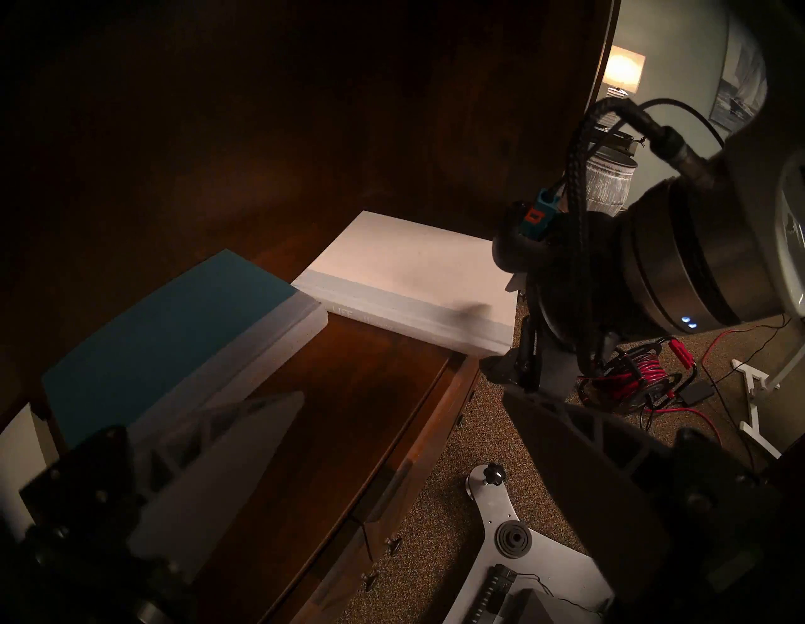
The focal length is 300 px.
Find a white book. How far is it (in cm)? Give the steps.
Position in the image: (431, 284)
Opposite edges: (324, 250), (515, 308)
Size in the image = √((515 - 324)² + (308 - 250)²) = 200 px
Actual size ≈ 23.6 cm
Depth = focal length · actual size / size in the image = 300 · 23.6 / 200 = 35.4 cm
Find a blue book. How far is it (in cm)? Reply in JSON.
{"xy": [205, 339], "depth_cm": 25.4}
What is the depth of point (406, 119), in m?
0.450
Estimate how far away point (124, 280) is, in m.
0.254
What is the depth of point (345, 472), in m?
0.219
